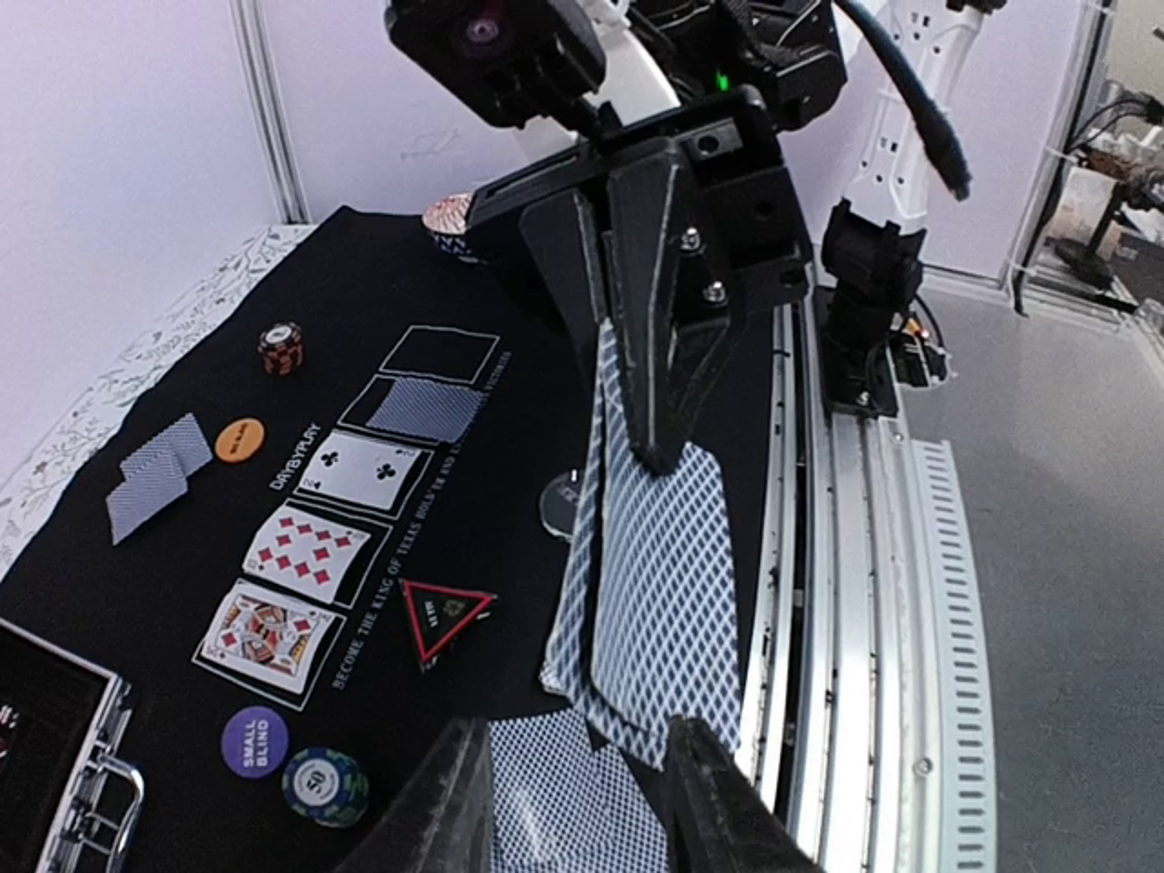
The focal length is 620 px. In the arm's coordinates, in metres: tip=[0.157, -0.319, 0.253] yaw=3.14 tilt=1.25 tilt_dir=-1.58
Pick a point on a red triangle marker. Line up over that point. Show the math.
Red triangle marker: pixel (442, 610)
Going straight down, the gripper lands: below the picture
Offset right in the picture ≈ -0.086 m
Offset up in the picture ≈ 0.159 m
Picture right, in the arm's axes = (cos(yaw), sin(yaw)) = (cos(3.14), sin(3.14)) = (-1.000, 0.002)
Picture up, in the arm's axes = (-sin(yaw), cos(yaw)) = (-0.002, -1.000)
Move = offset right × picture right + offset up × picture up = -0.086 × (-1.000, 0.002) + 0.159 × (-0.002, -1.000) = (0.086, -0.159) m
Goal = tip + move = (0.157, -0.319) + (0.086, -0.159) = (0.243, -0.478) m
Distance to move = √(0.086² + (-0.159)²) = 0.181 m
Lined up already (within 0.02 m)? 0.181 ≥ 0.02, so no
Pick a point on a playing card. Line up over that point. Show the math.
Playing card: pixel (301, 550)
Going straight down, the gripper lands: below the picture
Offset right in the picture ≈ -0.197 m
Offset up in the picture ≈ 0.203 m
Picture right, in the arm's axes = (cos(yaw), sin(yaw)) = (cos(3.14), sin(3.14)) = (-1.000, 0.002)
Picture up, in the arm's axes = (-sin(yaw), cos(yaw)) = (-0.002, -1.000)
Move = offset right × picture right + offset up × picture up = -0.197 × (-1.000, 0.002) + 0.203 × (-0.002, -1.000) = (0.197, -0.203) m
Goal = tip + move = (0.157, -0.319) + (0.197, -0.203) = (0.354, -0.522) m
Distance to move = √(0.197² + (-0.203)²) = 0.283 m
Lined up already (within 0.02 m)? 0.283 ≥ 0.02, so no
